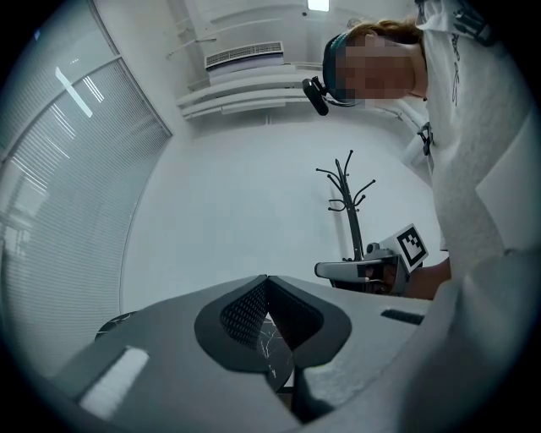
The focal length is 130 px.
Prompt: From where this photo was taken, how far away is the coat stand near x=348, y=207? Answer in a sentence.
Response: The coat stand near x=348, y=207 has a depth from the camera of 0.702 m.

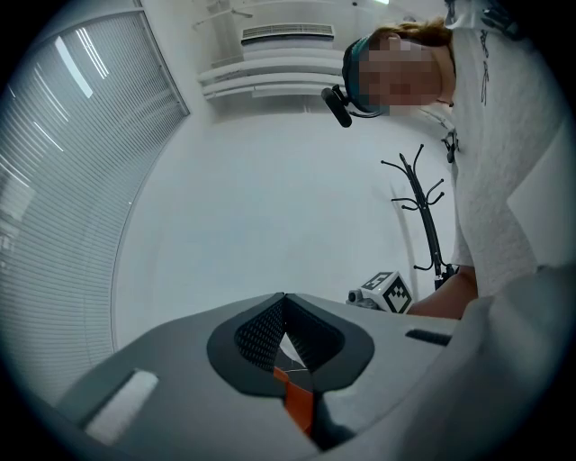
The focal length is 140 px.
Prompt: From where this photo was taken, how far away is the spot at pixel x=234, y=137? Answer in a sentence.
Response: The spot at pixel x=234, y=137 has a depth from the camera of 1.137 m.

